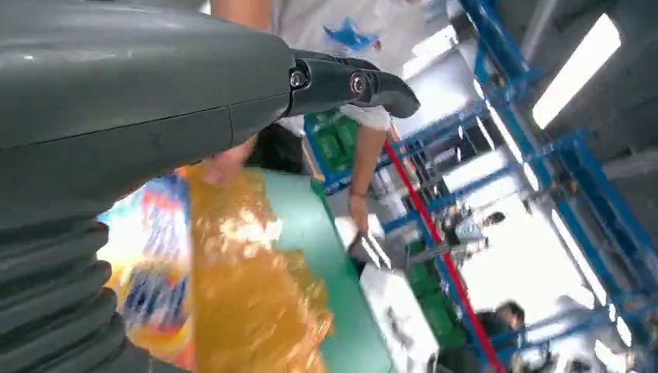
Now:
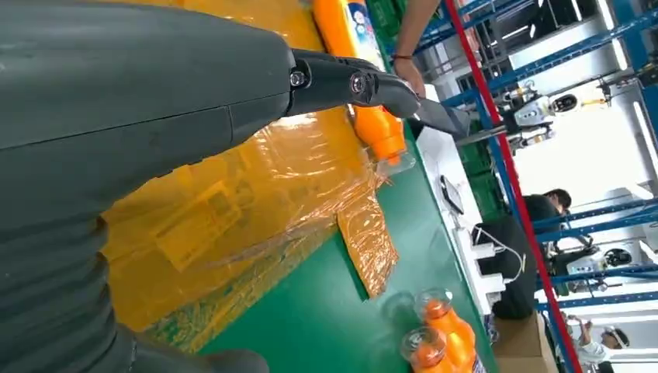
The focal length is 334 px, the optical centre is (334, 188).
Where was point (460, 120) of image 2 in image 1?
[400, 253]
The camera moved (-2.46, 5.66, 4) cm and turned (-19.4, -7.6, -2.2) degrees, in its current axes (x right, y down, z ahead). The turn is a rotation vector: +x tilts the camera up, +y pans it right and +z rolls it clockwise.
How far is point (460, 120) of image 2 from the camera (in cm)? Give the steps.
Same point in image 1: (400, 253)
Lens distortion: small
Corrected for the turn = (400, 253) rotated by (19.4, 7.6, 2.2) degrees = (447, 142)
Disparity in y = 142 − 120 = 22 px
Pixels from centre = 142 − 188 = -46 px
Depth = (focal length × move down − pixels from centre × move ahead) ÷ disparity = (334 × 5.66 − (-46) × 4) ÷ 22 = (1890.44 − (-184)) ÷ 22 = 2074.44 ÷ 22 = 94.3 cm
